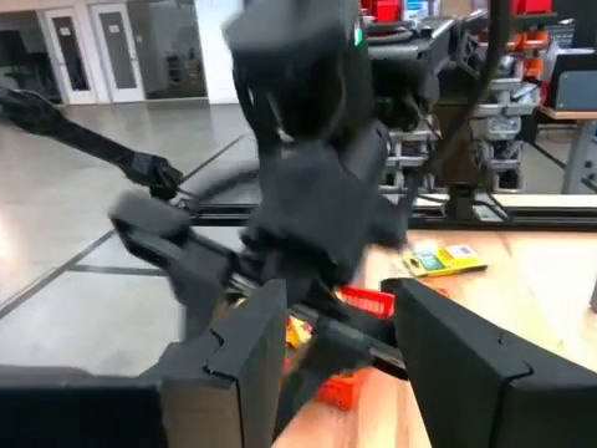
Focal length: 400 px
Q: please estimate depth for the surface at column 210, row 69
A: about 543 cm
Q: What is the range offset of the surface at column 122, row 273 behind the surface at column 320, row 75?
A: about 216 cm
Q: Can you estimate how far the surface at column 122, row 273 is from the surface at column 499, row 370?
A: about 254 cm
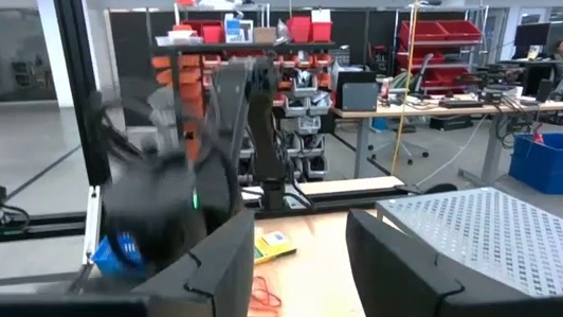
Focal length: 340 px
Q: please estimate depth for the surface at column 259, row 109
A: about 56 cm
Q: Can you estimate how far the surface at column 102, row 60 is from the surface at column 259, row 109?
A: about 495 cm
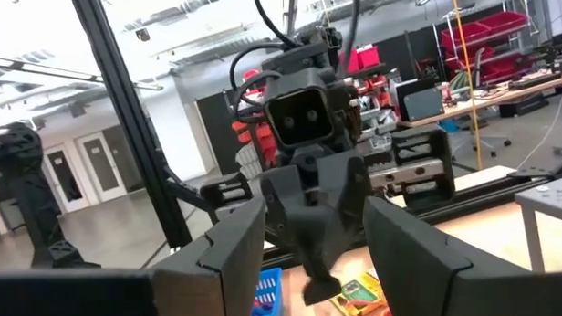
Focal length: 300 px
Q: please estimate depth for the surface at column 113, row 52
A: about 51 cm
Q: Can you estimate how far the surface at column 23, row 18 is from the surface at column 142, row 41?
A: about 131 cm
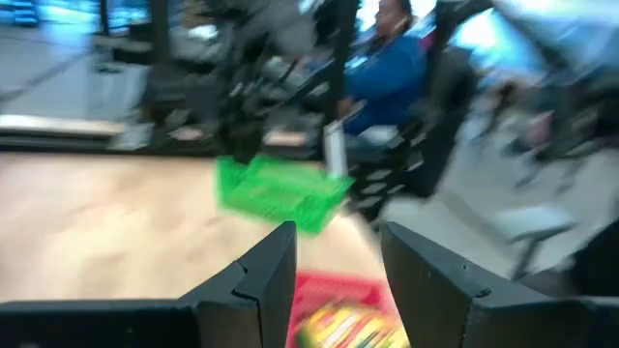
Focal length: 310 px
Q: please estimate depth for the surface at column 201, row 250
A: about 44 cm
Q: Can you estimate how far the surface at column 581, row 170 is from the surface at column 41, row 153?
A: about 508 cm
